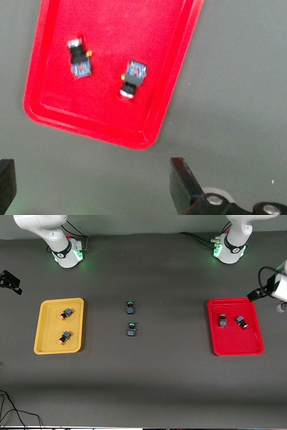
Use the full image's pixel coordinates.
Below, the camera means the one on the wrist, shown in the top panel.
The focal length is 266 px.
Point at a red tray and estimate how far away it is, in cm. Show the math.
Pixel: (122, 11)
Edges: (37, 26), (181, 66)
Apparent span = sqrt((181 - 37)^2 + (66 - 26)^2) = 149 px
True span: about 26.3 cm
Distance from the camera = focal length * true span / apparent span = 266 * 26.3 / 149 = 47.0 cm
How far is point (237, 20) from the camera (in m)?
0.47
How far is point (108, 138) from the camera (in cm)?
51.5
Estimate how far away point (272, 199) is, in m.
0.55
